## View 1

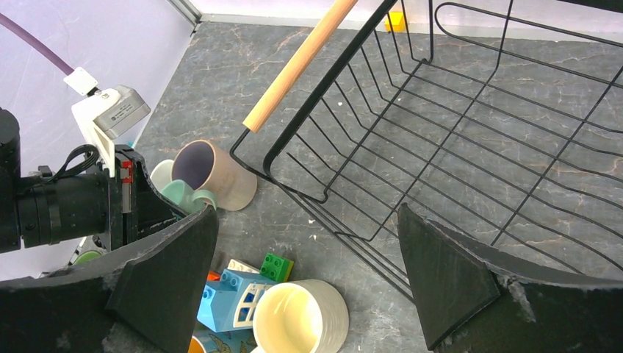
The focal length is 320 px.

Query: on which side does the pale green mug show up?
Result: left
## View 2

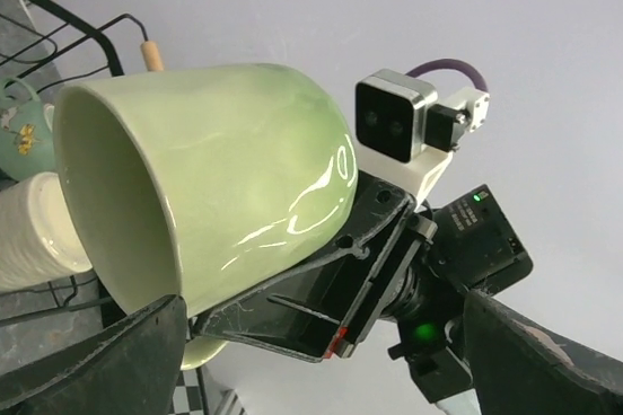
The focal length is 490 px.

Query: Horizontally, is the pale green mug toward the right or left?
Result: left
